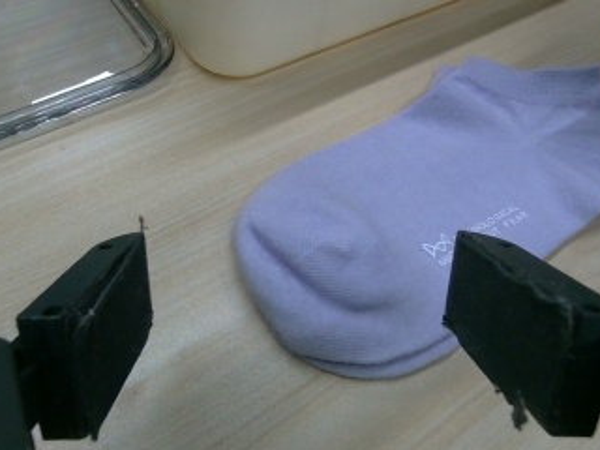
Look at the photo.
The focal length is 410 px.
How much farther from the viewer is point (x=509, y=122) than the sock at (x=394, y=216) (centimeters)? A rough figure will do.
3 cm

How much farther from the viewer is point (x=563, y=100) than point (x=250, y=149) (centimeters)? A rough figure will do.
3 cm

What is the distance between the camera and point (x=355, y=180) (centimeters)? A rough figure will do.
17 cm

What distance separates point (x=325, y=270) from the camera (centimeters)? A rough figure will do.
14 cm

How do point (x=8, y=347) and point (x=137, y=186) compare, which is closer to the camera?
point (x=8, y=347)

